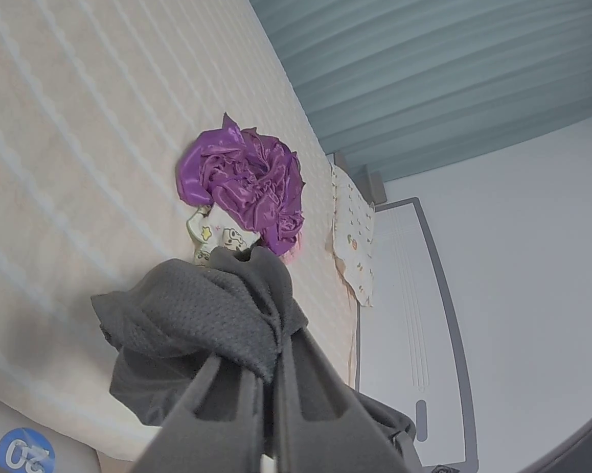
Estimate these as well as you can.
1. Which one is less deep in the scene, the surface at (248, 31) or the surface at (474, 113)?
surface at (248, 31)
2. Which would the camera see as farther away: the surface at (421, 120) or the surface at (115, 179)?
surface at (421, 120)
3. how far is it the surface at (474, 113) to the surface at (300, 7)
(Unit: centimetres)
132.1
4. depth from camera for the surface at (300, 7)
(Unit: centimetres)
114.8
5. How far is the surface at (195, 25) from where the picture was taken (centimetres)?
49.6
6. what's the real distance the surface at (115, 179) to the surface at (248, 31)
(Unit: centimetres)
89.5
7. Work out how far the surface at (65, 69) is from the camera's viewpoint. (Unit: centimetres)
21.6
